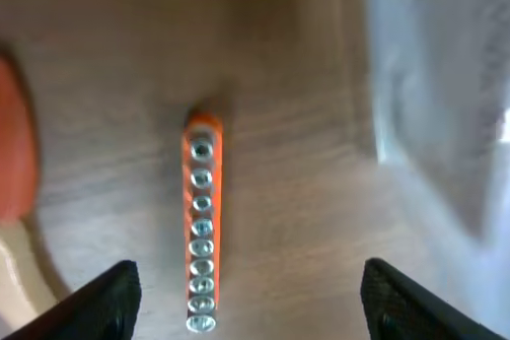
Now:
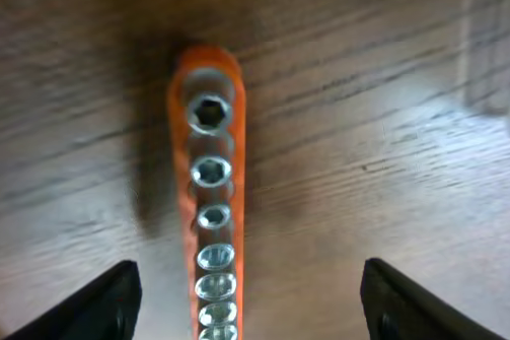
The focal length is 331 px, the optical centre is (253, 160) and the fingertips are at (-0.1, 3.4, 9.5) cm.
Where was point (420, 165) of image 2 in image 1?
[331, 185]
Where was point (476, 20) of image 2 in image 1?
[354, 105]
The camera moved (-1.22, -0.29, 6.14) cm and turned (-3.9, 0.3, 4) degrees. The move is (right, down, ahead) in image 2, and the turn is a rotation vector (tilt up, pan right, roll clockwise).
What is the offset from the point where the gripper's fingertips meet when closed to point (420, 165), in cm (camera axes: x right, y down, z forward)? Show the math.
Match in image 1: (331, 185)
Lens distortion: small
With the camera's turn undone = (331, 185) rotated by (3.9, -0.3, -4) degrees = (330, 157)
Shift in x = 330 - 420 = -90 px
Pixels from centre = 330 - 253 = 77 px
Depth = (focal length * move right - pixels from centre * move ahead) / shift = (331 * (-1.22) - 77 * 6.14) / (-90) = (-403.82 - 472.78) / (-90) = -876.6 / (-90) = 9.7 cm
Right of the camera = (x - centre x) * depth / focal length = (420 - 253) * 9.7 / 331 = 4.9 cm
Down from the camera = (y - centre y) * depth / focal length = (165 - 160) * 9.7 / 331 = 0.1 cm
Offset = (right, down, depth) - fingertips = (4.9, 0.1, 9.7) - (-0.1, 3.4, 9.5) = (5.0, -3.3, 0.2) cm
Between the fingers? no
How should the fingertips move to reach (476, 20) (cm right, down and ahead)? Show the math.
Match in image 1: (354, 105)
Lens distortion: small
With the camera's turn undone = (354, 105) rotated by (3.9, -0.3, -4) degrees = (349, 75)
Shift in x = 349 - 476 = -127 px
Pixels from centre = 349 - 253 = 96 px
Depth = (focal length * move right - pixels from centre * move ahead) / shift = (331 * (-1.22) - 96 * 6.14) / (-127) = (-403.82 - 589.44) / (-127) = -993.26 / (-127) = 7.8 cm
Right of the camera = (x - centre x) * depth / focal length = (476 - 253) * 7.8 / 331 = 5.3 cm
Down from the camera = (y - centre y) * depth / focal length = (20 - 160) * 7.8 / 331 = -3.3 cm
Offset = (right, down, depth) - fingertips = (5.3, -3.3, 7.8) - (-0.1, 3.4, 9.5) = (5.4, -6.7, -1.7) cm
Between the fingers? no
